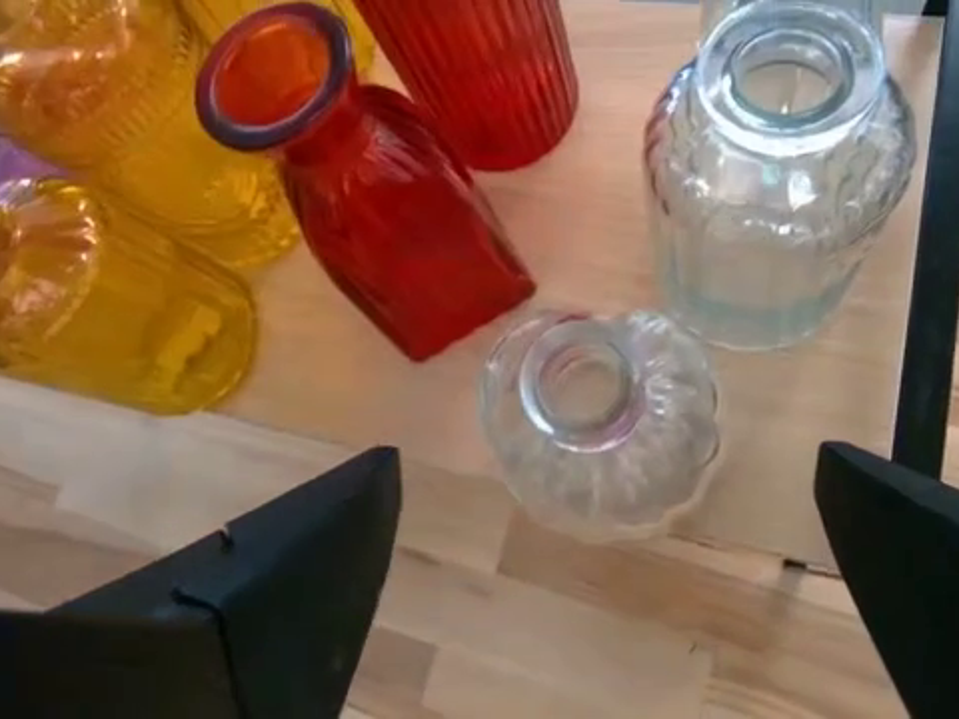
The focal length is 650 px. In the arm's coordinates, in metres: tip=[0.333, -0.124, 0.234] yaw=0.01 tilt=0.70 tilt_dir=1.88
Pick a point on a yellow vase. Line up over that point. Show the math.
Yellow vase: pixel (62, 298)
Where the gripper would land: (649, 501)
Gap right in the image: about -0.155 m
Gap up in the image: about 0.056 m
Image right, in the arm's axes = (cos(yaw), sin(yaw)) = (cos(0.01), sin(0.01)) = (1.000, 0.010)
Image up, in the arm's axes = (-sin(yaw), cos(yaw)) = (-0.010, 1.000)
Move = gap right * image right + gap up * image up = -0.155 * (1.000, 0.010) + 0.056 * (-0.010, 1.000) = (-0.156, 0.054) m
Target = tip + move = (0.333, -0.124) + (-0.156, 0.054) = (0.177, -0.070) m
Distance to move = sqrt((-0.156)^2 + 0.054^2) = 0.165 m
Lined up before the move (within 0.02 m)? 0.165 >= 0.02, so no
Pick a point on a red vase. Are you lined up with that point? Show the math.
Red vase: pixel (400, 226)
Where the gripper would land: (649, 501)
Gap right in the image: about -0.060 m
Gap up in the image: about 0.072 m
Image right, in the arm's axes = (cos(yaw), sin(yaw)) = (cos(0.01), sin(0.01)) = (1.000, 0.010)
Image up, in the arm's axes = (-sin(yaw), cos(yaw)) = (-0.010, 1.000)
Move = gap right * image right + gap up * image up = -0.060 * (1.000, 0.010) + 0.072 * (-0.010, 1.000) = (-0.061, 0.071) m
Target = tip + move = (0.333, -0.124) + (-0.061, 0.071) = (0.272, -0.053) m
Distance to move = sqrt((-0.061)^2 + 0.071^2) = 0.094 m
Lined up (within 0.02 m)? 0.094 >= 0.02, so no
